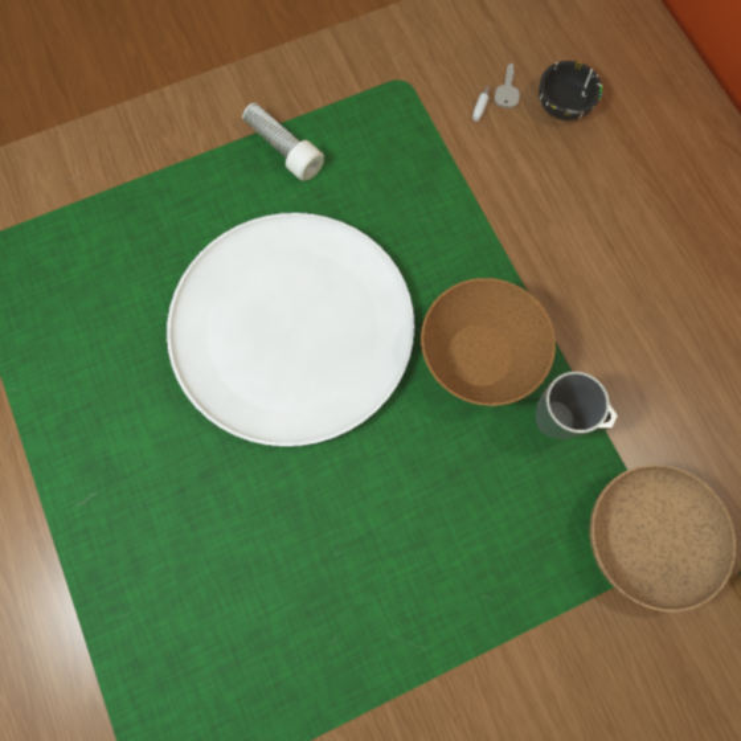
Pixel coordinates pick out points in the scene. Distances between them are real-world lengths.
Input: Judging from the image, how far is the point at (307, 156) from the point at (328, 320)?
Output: 0.15 m
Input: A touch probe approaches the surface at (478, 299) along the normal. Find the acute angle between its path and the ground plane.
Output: 32 deg
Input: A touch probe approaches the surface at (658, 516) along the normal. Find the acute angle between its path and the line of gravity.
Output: 0 deg
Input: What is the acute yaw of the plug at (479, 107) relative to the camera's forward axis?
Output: 20 deg
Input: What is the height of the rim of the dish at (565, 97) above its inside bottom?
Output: 0.02 m
